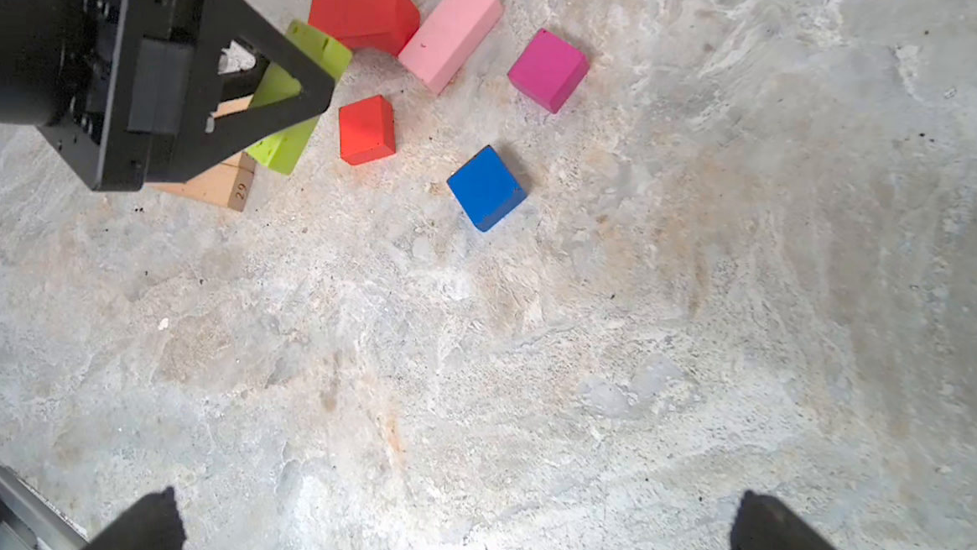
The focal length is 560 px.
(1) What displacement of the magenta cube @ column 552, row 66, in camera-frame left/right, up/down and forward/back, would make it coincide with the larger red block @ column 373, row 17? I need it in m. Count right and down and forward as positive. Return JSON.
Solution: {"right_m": -0.097, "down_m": -0.035, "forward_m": 0.035}
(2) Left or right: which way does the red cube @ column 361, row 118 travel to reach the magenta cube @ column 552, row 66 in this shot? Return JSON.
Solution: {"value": "right"}
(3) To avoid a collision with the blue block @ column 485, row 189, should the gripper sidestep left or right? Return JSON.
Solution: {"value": "left"}
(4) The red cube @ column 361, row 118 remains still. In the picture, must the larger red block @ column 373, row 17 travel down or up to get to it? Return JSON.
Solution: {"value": "down"}
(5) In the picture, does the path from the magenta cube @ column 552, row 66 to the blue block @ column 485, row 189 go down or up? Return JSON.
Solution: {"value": "down"}
